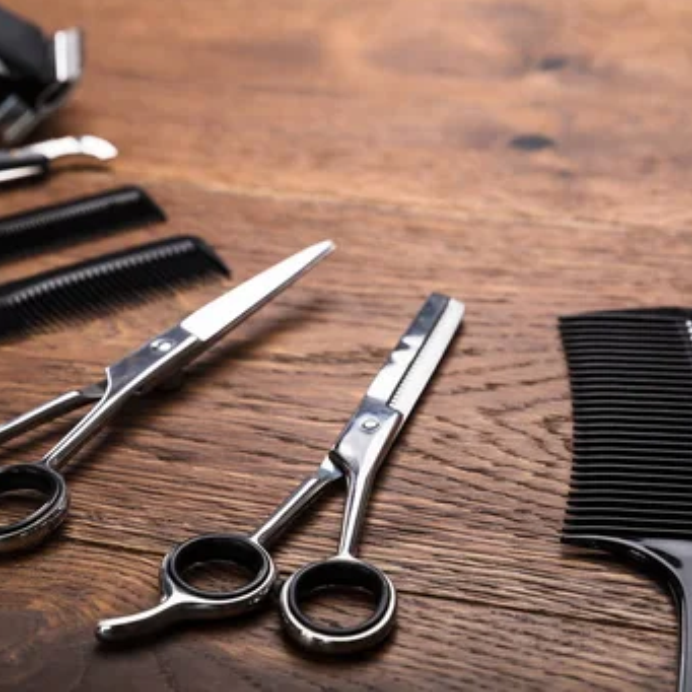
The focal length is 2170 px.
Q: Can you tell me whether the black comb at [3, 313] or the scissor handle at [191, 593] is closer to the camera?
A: scissor handle
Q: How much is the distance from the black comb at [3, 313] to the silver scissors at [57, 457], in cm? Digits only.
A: 7.8
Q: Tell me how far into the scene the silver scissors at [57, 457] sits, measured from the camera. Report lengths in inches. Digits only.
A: 21.1
